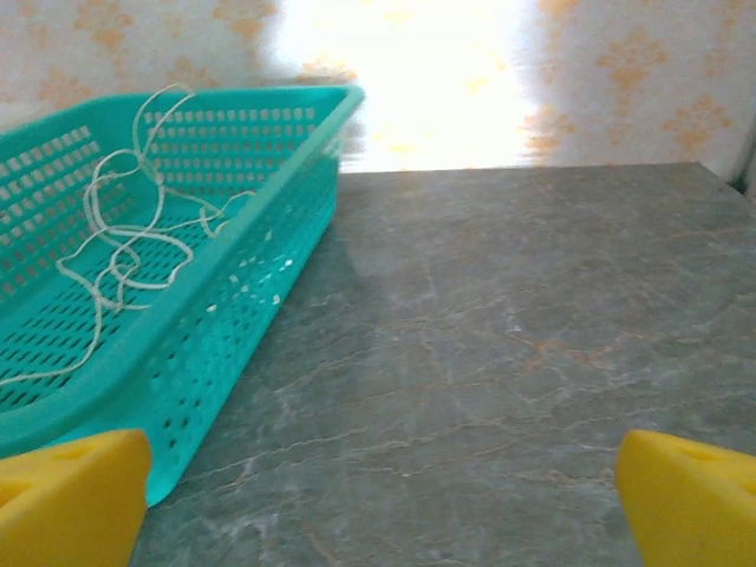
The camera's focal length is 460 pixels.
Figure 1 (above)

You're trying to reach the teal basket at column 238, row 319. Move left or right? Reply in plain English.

Relative to the gripper, the teal basket at column 238, row 319 is on the left.

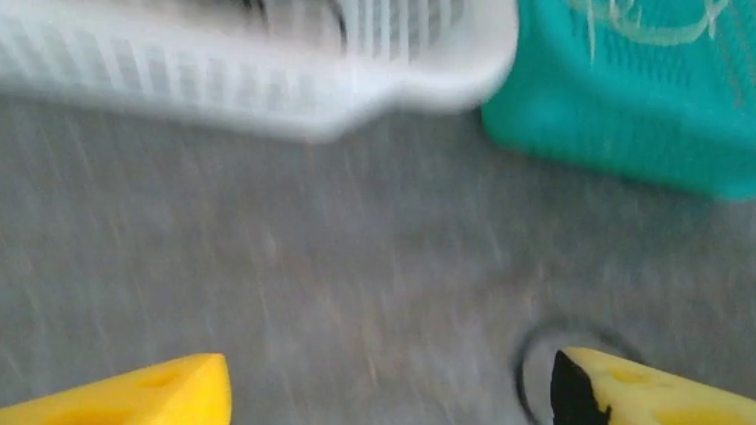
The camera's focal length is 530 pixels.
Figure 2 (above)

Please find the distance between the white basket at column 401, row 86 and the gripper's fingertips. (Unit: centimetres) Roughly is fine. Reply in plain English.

The Euclidean distance from the gripper fingertips to the white basket at column 401, row 86 is 9 cm.

